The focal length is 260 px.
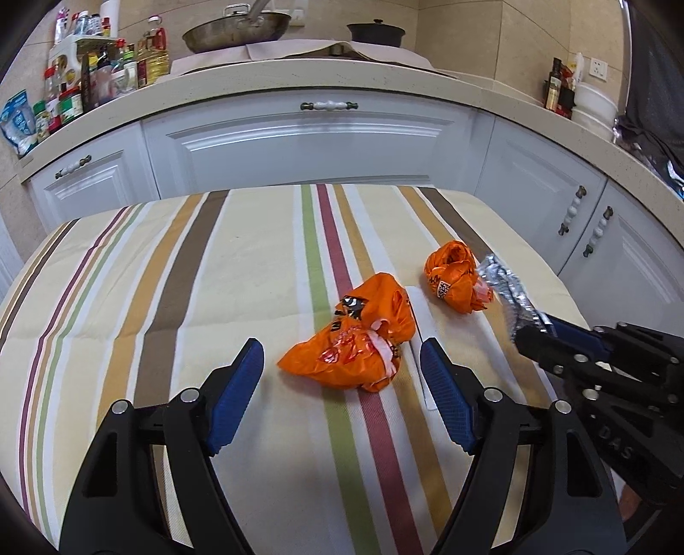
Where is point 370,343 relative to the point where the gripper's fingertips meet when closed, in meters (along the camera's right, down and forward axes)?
(0.013, -0.003, -0.008)

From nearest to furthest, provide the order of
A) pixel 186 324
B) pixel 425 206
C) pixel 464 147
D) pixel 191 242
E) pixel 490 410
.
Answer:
1. pixel 490 410
2. pixel 186 324
3. pixel 191 242
4. pixel 425 206
5. pixel 464 147

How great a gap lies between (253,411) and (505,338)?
0.18 meters

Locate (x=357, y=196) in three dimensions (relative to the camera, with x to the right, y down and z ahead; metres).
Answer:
(0.018, -0.097, 0.311)

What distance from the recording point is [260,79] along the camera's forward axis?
368 millimetres

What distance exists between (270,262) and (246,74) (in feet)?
1.31

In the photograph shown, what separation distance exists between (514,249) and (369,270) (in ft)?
0.60

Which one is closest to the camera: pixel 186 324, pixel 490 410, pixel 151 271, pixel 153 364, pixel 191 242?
pixel 490 410

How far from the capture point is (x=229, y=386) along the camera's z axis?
0.268 ft

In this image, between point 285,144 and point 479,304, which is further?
point 285,144

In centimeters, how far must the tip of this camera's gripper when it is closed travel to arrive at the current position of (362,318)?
1.7

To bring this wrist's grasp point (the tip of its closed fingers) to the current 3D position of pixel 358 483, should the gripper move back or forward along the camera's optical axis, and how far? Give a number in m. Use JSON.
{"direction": "back", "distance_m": 0.030}

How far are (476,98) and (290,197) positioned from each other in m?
0.57

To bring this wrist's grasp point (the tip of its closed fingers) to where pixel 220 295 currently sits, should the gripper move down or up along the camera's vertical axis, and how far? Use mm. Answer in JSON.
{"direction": "up", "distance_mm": 20}

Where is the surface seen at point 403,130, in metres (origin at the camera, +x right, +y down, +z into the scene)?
(0.143, -0.343, 0.545)

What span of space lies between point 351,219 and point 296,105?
1.120 feet

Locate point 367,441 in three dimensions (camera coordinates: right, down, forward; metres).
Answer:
(0.013, 0.087, 0.118)

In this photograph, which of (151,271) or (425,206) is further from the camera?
(425,206)

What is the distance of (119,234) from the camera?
0.792ft

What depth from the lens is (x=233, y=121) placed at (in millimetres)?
423

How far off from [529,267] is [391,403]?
215mm

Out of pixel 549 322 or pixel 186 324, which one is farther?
pixel 186 324

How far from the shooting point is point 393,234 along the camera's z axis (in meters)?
0.25

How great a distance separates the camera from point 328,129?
496 millimetres

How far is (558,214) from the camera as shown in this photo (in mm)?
412

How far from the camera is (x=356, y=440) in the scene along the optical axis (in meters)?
0.12

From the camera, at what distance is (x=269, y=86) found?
0.39 meters
